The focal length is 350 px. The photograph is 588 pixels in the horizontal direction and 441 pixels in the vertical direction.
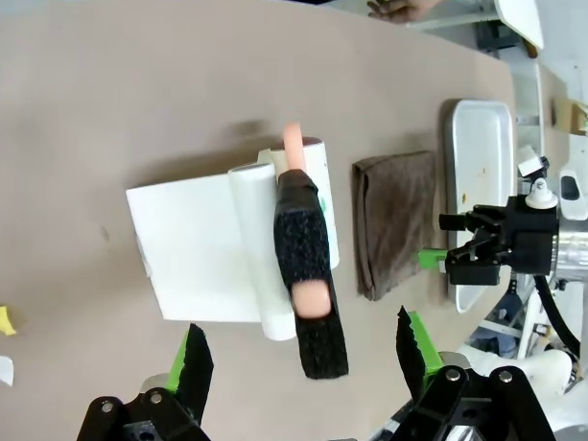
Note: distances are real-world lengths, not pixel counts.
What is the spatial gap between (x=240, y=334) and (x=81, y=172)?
0.626ft

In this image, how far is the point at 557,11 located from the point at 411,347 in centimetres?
412.3

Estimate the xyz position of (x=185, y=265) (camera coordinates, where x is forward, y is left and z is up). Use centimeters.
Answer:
(22.6, 7.4, -3.0)

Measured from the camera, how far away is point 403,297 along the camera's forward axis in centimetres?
46.3

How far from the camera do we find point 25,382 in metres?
0.18

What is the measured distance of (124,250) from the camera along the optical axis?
226 millimetres

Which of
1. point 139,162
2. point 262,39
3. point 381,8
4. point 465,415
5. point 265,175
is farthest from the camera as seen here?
point 381,8

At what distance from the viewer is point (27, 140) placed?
17.3cm

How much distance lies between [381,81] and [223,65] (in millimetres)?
204

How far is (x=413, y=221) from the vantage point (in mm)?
439

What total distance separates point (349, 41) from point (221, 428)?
42.1cm

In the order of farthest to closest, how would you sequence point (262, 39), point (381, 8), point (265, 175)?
point (381, 8)
point (262, 39)
point (265, 175)

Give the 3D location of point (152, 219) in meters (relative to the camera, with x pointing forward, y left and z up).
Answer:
(0.222, 0.096, 0.002)

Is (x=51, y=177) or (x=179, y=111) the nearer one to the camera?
(x=51, y=177)

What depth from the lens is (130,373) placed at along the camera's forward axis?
0.766 feet

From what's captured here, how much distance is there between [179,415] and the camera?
80 millimetres

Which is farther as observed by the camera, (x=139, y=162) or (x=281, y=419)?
(x=281, y=419)

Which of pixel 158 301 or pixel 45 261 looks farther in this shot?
pixel 158 301

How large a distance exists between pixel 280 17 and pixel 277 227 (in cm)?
24.3

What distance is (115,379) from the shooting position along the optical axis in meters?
0.23

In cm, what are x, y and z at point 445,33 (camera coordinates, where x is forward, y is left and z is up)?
(221.6, -114.4, 145.3)

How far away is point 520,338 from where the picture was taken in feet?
5.90

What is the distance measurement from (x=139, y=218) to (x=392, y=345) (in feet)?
1.29
